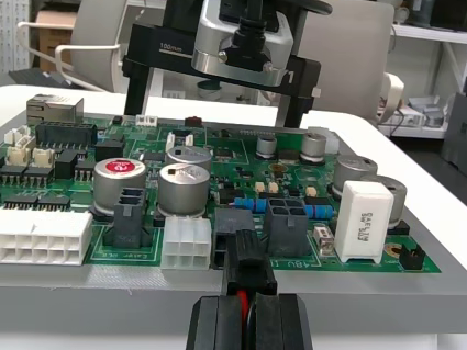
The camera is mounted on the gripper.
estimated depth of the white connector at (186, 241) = 12.9 cm
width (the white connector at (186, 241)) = 1.4 cm
